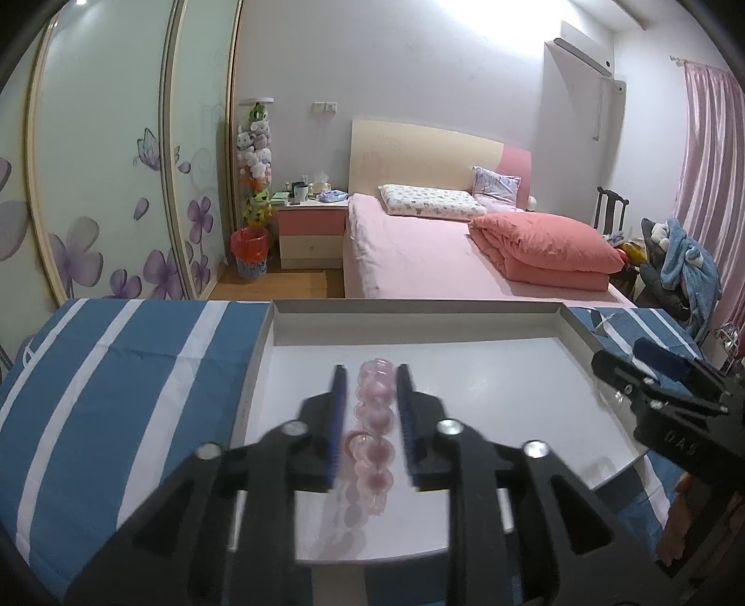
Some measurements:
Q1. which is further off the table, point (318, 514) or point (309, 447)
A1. point (309, 447)

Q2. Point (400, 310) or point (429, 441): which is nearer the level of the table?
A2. point (400, 310)

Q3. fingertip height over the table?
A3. approx. 72 mm

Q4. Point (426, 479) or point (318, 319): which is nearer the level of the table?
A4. point (318, 319)

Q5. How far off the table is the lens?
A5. approx. 173 mm

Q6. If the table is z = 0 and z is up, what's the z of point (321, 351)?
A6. approx. 0 mm

